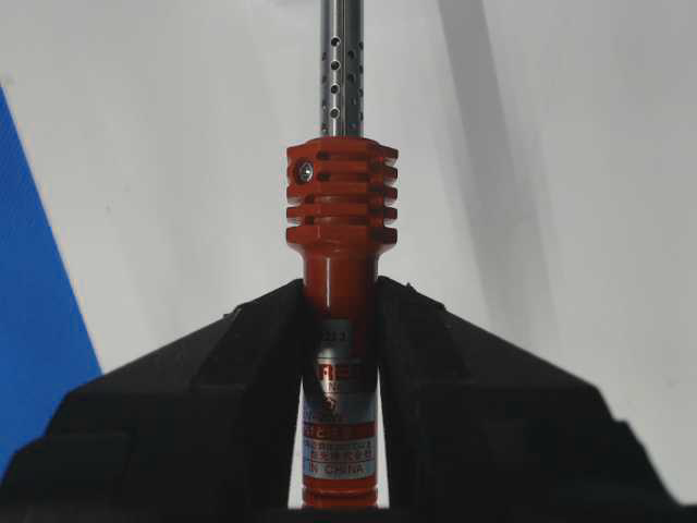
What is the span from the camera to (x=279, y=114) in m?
0.220

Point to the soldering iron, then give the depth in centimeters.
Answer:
(340, 219), 14.6 centimeters

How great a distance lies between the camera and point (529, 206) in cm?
23.1

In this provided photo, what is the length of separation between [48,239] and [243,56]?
0.088 meters

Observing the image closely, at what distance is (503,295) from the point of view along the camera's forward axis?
0.239m

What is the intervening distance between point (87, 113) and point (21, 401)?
106 mm

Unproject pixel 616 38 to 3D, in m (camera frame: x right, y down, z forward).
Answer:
(0.084, -0.072, 0.218)

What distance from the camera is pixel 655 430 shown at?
256 millimetres

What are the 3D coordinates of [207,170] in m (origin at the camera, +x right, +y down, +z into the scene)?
(-0.043, -0.032, 0.224)

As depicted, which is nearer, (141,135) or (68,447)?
(68,447)

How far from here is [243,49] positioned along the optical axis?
0.703 ft

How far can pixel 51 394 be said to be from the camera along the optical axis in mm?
250

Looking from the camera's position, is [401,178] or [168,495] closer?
[168,495]

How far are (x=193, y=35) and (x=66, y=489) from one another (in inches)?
6.72

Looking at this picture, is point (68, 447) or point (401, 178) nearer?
point (68, 447)

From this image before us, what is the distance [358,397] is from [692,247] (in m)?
0.149

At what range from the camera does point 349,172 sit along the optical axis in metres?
0.146

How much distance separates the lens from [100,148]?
22.0 cm
